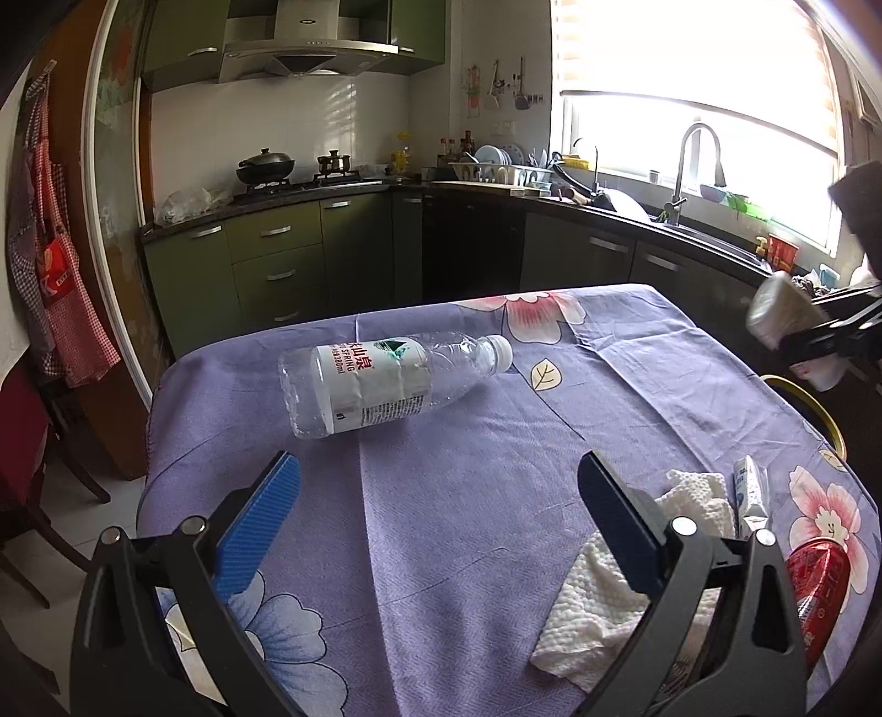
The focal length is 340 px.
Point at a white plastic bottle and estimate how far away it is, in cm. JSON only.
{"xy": [344, 386], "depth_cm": 19.6}
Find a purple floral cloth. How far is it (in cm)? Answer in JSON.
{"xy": [430, 539], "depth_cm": 16.9}
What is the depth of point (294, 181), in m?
1.70
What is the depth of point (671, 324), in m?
0.39
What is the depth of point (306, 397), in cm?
19.3
